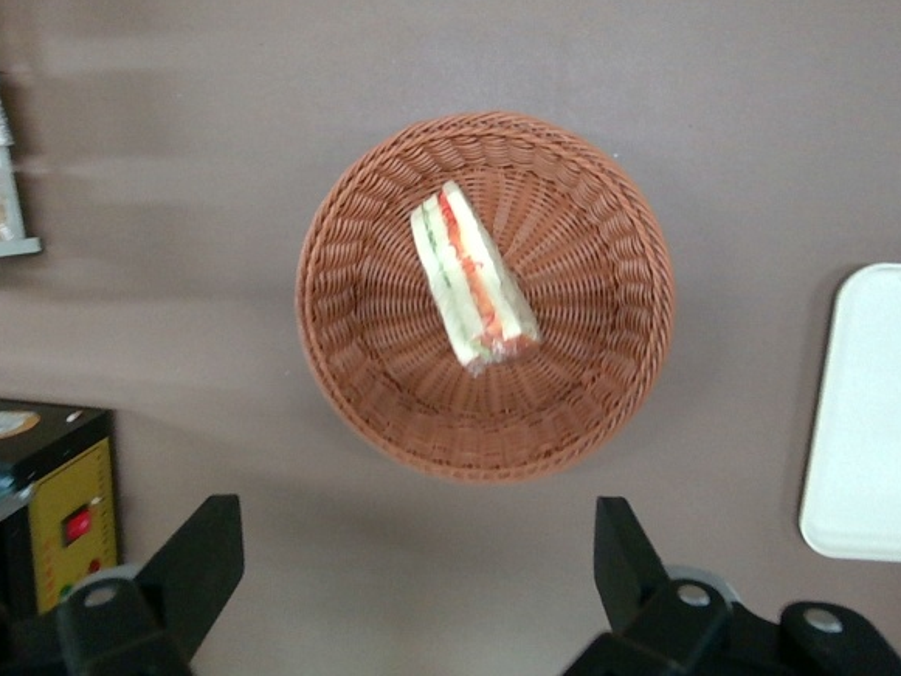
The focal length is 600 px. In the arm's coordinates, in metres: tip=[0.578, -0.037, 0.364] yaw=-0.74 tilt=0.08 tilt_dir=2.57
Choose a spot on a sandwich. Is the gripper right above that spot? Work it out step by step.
Sandwich: pixel (472, 278)
Going straight down, the gripper lands at: (477, 325)
Offset right in the picture: about -0.006 m
Offset up in the picture: about 0.029 m
Picture right, in the arm's axes = (cos(yaw), sin(yaw)) = (cos(-0.74), sin(-0.74)) = (0.738, -0.674)
Picture up, in the arm's axes = (-sin(yaw), cos(yaw)) = (0.674, 0.738)
Move = offset right * picture right + offset up * picture up = -0.006 * (0.738, -0.674) + 0.029 * (0.674, 0.738) = (0.015, 0.025) m
Target = tip + move = (0.578, -0.037) + (0.015, 0.025) = (0.593, -0.012) m
Length of the move = sqrt(0.015^2 + 0.025^2) = 0.029 m
Lined up (within 0.02 m)? 0.029 >= 0.02, so no
